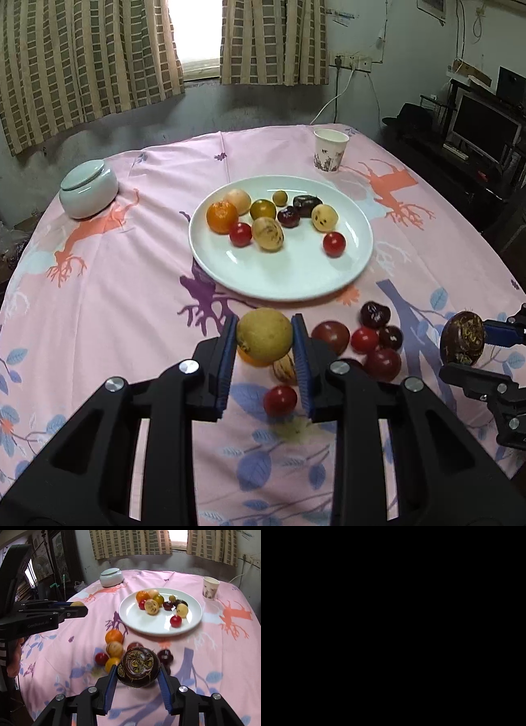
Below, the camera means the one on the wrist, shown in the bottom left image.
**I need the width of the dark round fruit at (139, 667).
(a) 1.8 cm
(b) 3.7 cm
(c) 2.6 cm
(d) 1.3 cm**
(b)

